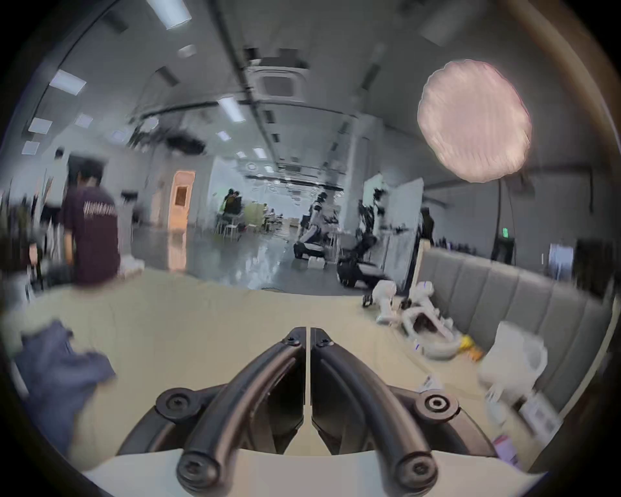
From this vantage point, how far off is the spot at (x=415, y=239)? The depth is 2.39 metres.
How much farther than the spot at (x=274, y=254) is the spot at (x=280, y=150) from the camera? Something like 2.16 metres.
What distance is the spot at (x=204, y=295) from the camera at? Its depth is about 0.75 metres.
